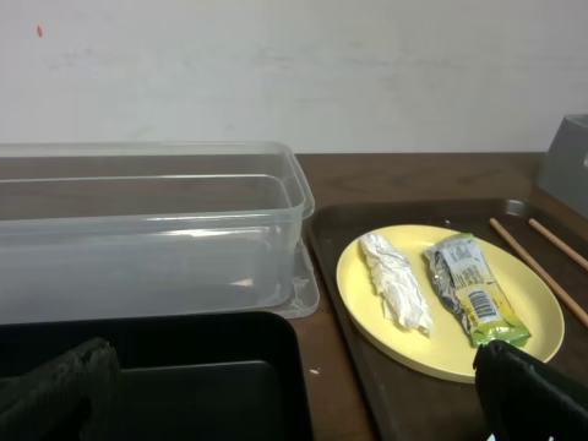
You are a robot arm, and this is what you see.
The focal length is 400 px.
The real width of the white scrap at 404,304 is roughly 1.4 in.
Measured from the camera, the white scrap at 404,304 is 12.5 in away.
